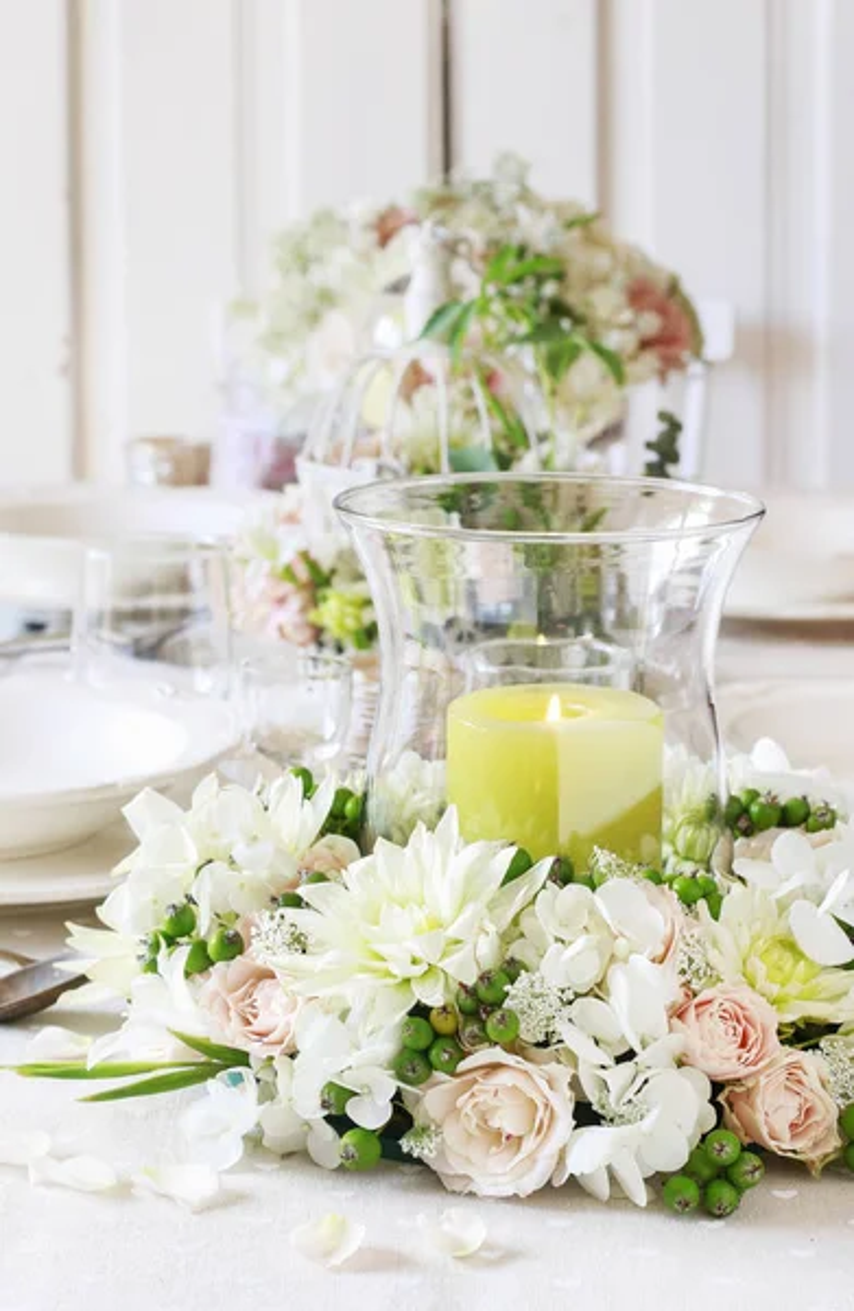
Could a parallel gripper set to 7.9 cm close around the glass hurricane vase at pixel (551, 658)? No
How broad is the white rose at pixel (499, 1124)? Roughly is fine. 5 cm
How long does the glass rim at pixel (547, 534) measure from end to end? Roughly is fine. 14 cm
